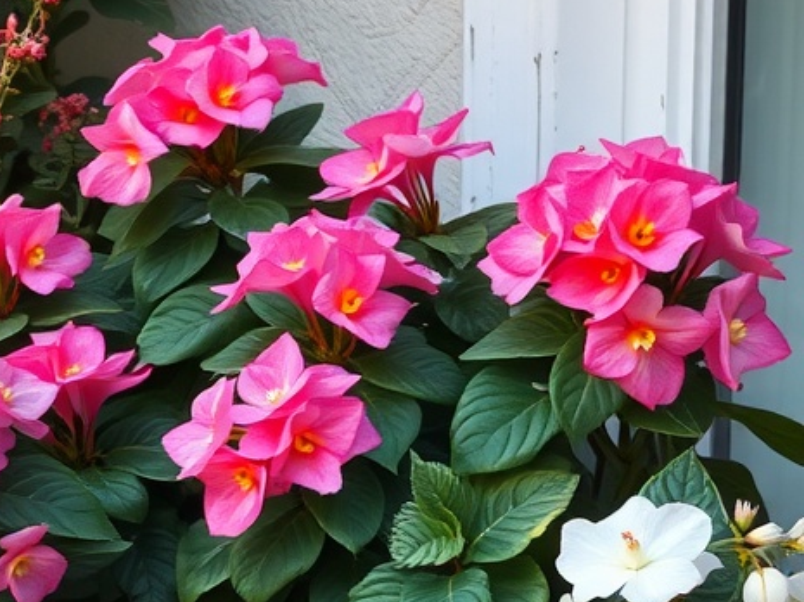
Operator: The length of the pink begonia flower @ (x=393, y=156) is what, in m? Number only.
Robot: 0.12
